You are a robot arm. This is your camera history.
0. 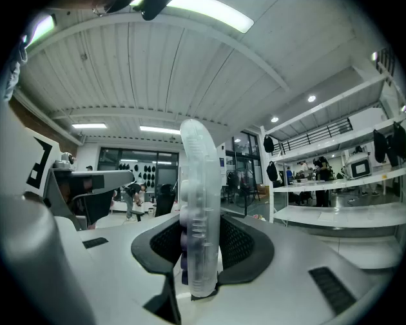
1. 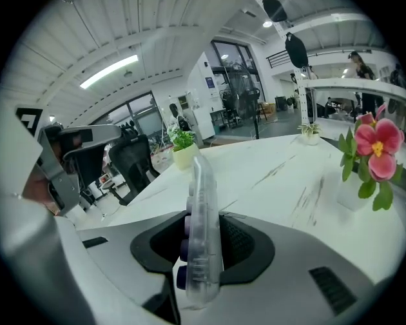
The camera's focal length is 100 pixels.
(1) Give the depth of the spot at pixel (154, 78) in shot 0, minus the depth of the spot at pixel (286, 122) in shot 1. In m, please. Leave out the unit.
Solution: -0.77
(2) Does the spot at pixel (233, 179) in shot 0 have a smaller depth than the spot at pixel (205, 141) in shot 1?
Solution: No
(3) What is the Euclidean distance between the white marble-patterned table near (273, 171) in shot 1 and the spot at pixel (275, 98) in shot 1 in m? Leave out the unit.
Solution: 6.46
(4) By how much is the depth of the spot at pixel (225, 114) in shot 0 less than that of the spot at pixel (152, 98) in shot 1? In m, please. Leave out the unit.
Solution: 0.45
